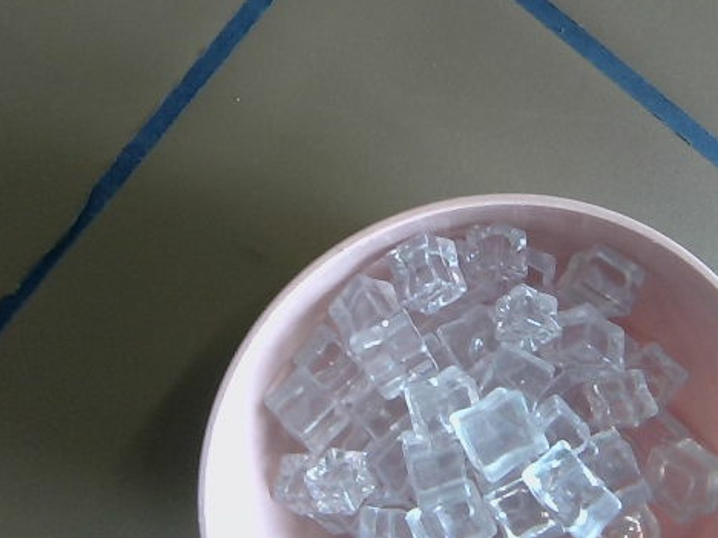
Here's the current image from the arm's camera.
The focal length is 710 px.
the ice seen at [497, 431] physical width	2.6 cm
